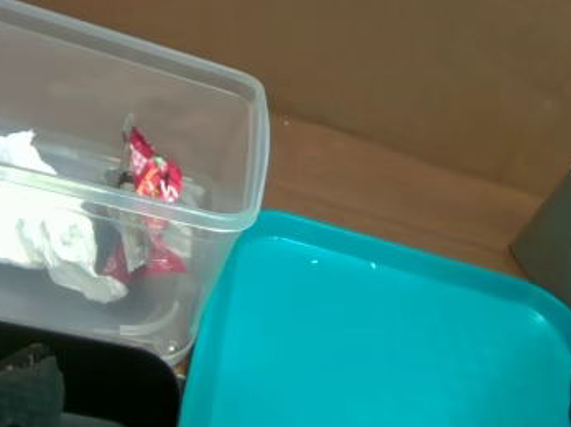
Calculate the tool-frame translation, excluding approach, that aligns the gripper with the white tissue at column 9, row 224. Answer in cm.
Left by 16.2 cm, down by 6.8 cm
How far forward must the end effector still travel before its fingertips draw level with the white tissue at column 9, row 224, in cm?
About 17.0 cm
